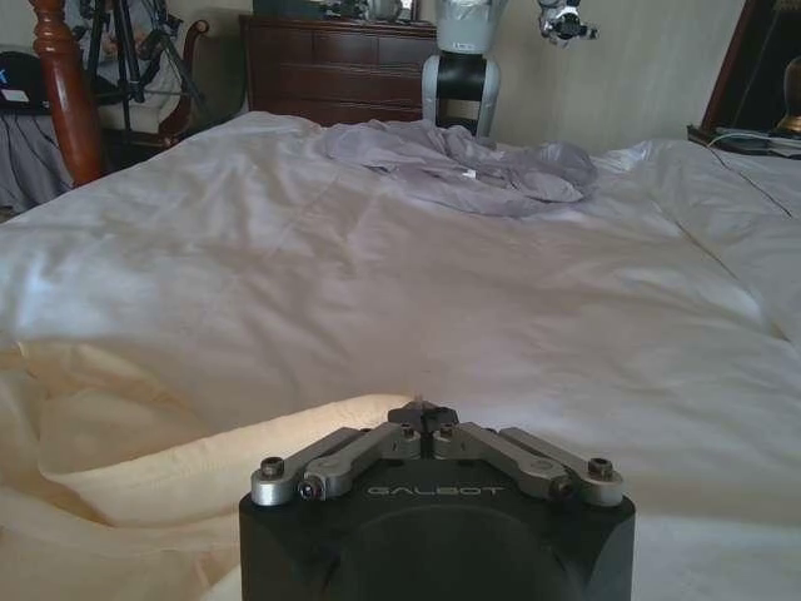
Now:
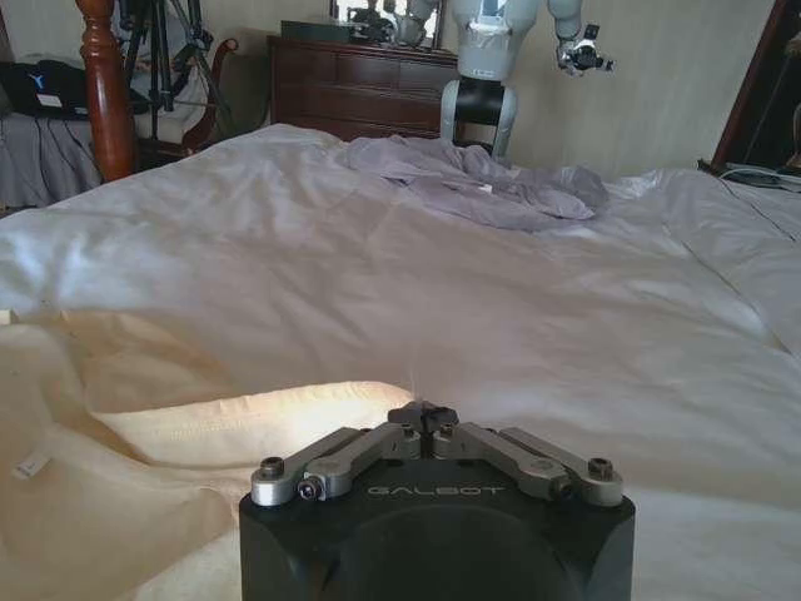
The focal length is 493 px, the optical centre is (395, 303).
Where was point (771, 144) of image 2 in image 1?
[761, 104]
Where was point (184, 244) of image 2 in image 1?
[152, 258]
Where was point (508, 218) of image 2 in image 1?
[494, 205]
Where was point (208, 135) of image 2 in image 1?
[184, 125]
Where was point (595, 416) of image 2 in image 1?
[589, 428]
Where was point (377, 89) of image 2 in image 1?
[356, 67]
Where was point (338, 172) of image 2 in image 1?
[316, 162]
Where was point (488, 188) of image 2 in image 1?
[472, 173]
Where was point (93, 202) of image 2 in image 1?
[54, 213]
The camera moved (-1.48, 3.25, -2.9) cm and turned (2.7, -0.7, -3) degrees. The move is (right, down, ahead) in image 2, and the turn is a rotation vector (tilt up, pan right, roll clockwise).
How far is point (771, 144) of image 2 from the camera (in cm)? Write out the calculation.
Match in image 1: (761, 104)
Lens distortion: small
Without the rotation = (761, 104) rotated by (-2.7, 0.7, 3) degrees = (773, 148)
Parallax in y = 148 - 144 = 4 px, too small to triangulate
Estimated depth ~ 281.0 cm
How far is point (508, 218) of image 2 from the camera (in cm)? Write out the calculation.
Match in image 1: (494, 205)
Lens distortion: small
Without the rotation = (494, 205) rotated by (-2.7, 0.7, 3) degrees = (504, 234)
Parallax in y = 234 - 218 = 16 px
Pixels from centre = 234 - 303 = -69 px
Depth = (focal length * move down - pixels from centre * move ahead) / parallax = (493 * 3.25 - (-69) * (-2.9)) / 16 = (1602.25 - 200.1) / 16 = 1402.15 / 16 = 87.6 cm
